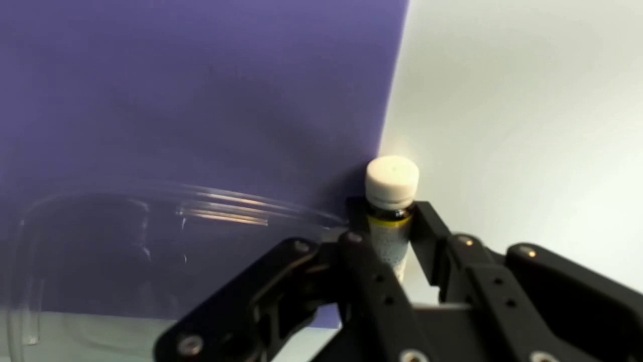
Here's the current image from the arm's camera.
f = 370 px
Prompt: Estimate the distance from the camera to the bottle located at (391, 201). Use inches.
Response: 6

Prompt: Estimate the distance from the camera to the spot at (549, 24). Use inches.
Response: 5

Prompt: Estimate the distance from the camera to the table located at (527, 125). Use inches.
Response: 6

